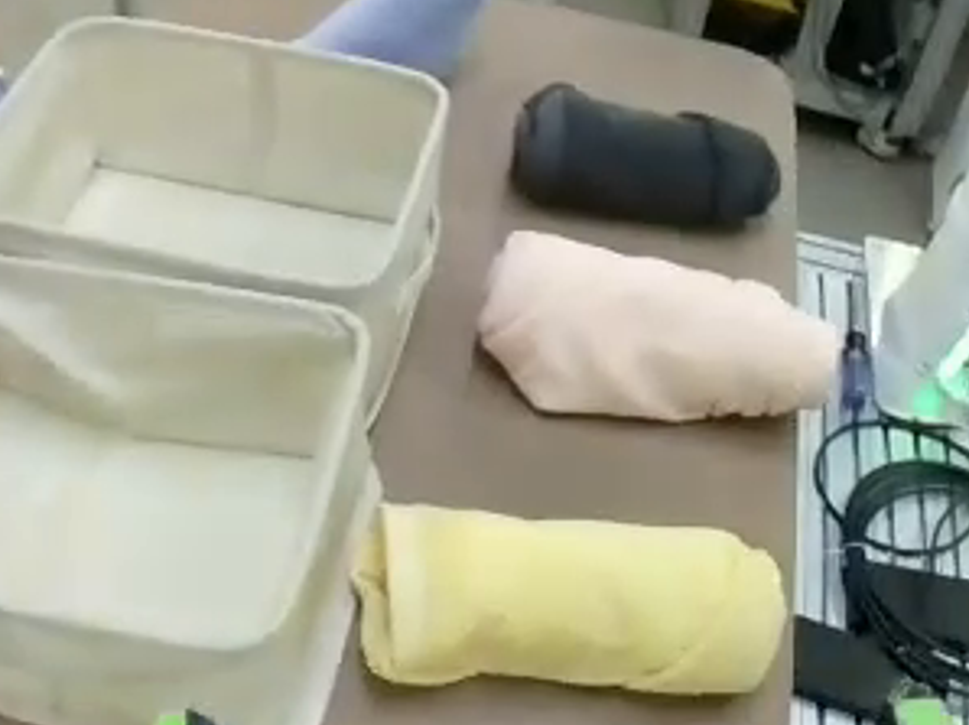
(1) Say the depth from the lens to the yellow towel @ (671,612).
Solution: Around 61.1 cm
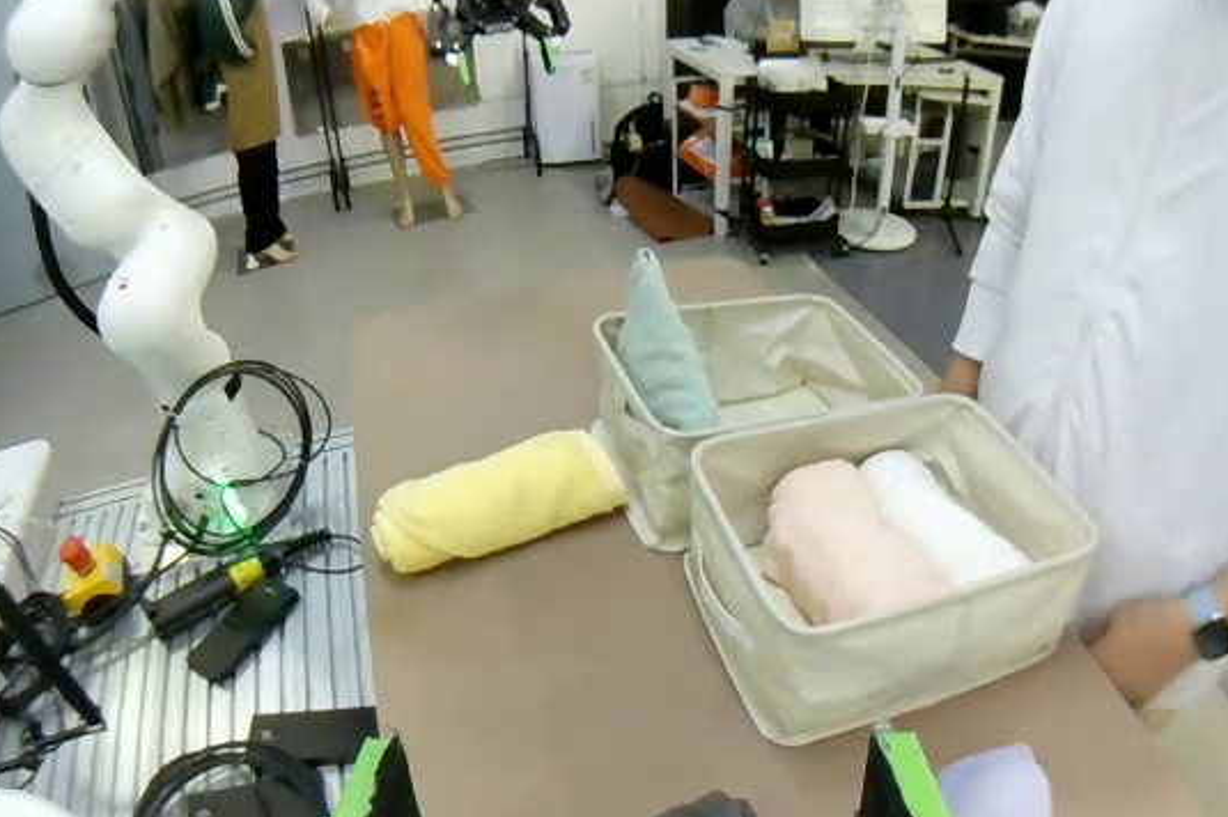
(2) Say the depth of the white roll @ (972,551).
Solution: Around 64.7 cm
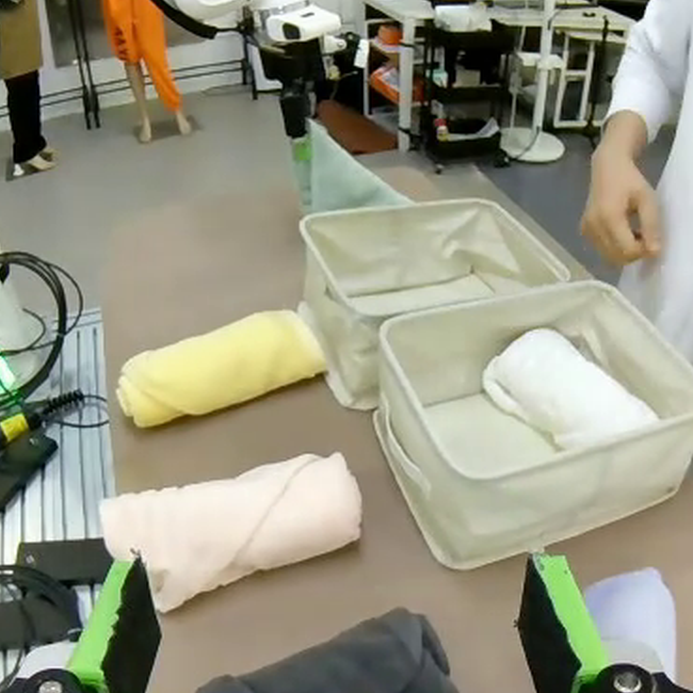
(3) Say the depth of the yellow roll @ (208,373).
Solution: Around 72.9 cm
